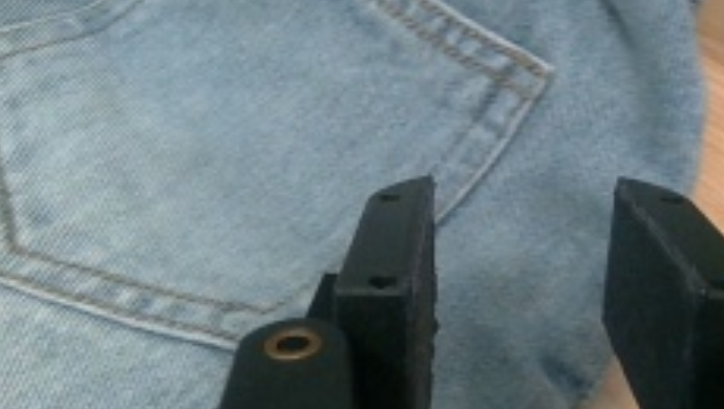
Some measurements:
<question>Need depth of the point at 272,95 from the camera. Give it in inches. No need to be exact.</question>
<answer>The camera sees the point at 272,95 at a depth of 6 in.</answer>
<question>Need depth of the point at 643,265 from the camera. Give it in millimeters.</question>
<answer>The point at 643,265 appears at a camera distance of 82 mm.</answer>
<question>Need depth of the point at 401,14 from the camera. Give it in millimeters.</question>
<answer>In camera coordinates, the point at 401,14 has a depth of 158 mm.</answer>
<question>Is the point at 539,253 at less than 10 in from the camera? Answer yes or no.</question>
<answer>Yes.</answer>
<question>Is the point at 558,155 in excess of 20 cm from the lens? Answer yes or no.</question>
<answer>No.</answer>
